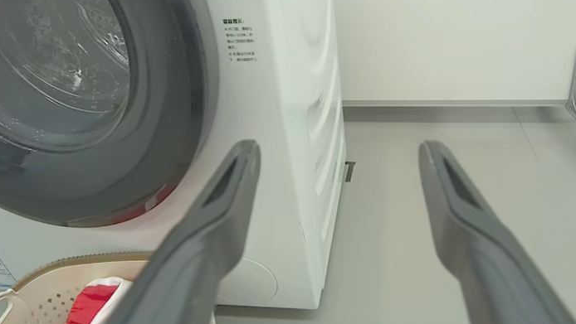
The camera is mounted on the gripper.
**Question:** Find the distance between the door at (1, 26) and the spot at (515, 59). (Unit: cm) Format: JSON
**Answer:** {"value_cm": 90.6}

**Question:** Say which is more distant from the camera: the spot at (549, 173) or the door at (1, 26). Format: JSON
**Answer:** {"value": "spot at (549, 173)"}

**Question:** Estimate how far from the lens the spot at (206, 66) is. (Unit: cm) Format: JSON
**Answer:** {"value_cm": 38.9}

